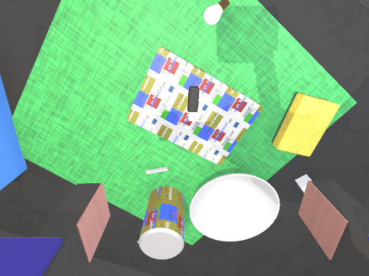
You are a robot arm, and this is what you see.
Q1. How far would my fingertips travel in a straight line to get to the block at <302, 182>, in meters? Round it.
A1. 0.36 m.

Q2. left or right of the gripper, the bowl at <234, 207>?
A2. Right.

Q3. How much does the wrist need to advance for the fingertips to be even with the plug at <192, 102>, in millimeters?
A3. 215 mm.

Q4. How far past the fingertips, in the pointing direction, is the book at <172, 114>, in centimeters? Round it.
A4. 23 cm.

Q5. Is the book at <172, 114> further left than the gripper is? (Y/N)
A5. Y.

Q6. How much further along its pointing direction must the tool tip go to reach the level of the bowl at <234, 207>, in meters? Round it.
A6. 0.24 m.

